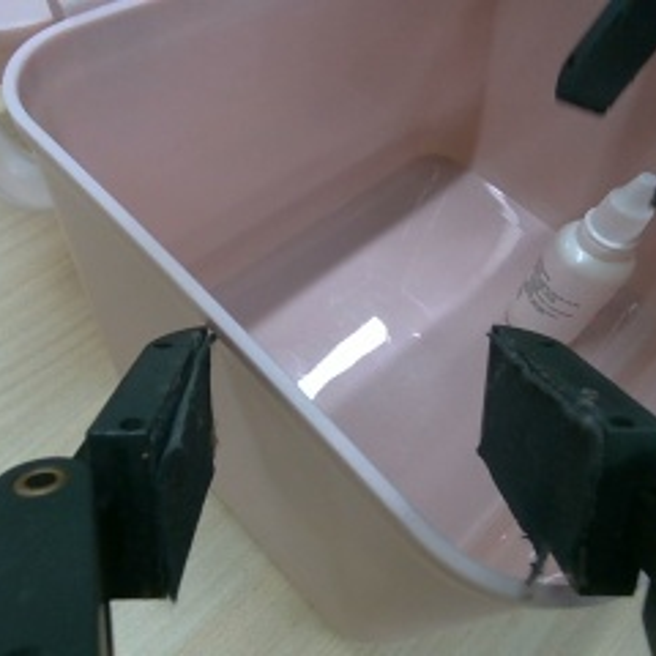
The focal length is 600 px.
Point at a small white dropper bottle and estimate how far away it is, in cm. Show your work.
Position in the image: (575, 274)
Endpoints: (559, 235), (627, 280)
Size in pixels = sqrt((627 - 559)^2 + (280 - 235)^2) = 82 px
True size: about 2.9 cm
Depth = focal length * true size / size in pixels = 600 * 2.9 / 82 = 21.2 cm
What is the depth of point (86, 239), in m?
0.13
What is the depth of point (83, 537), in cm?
5.6
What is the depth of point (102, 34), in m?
0.14
